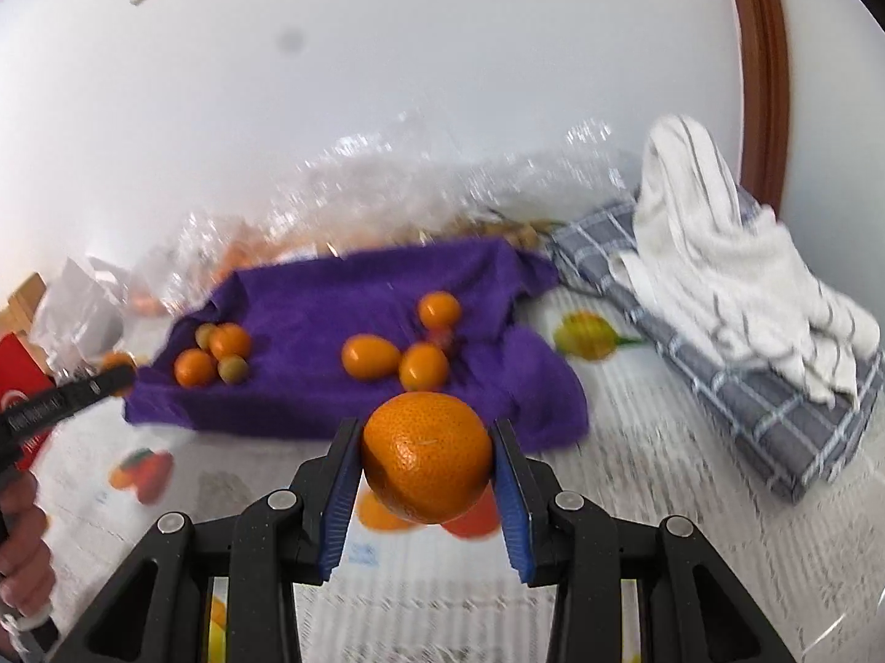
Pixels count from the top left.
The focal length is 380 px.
**Dragging the folded cloths at column 744, row 296 to the right in the image: toward the centre or away from the centre?**
away from the centre

**If the robot grabbed at the view's centre and missed the folded cloths at column 744, row 296, which way should the next attempt move, left or right?**
right

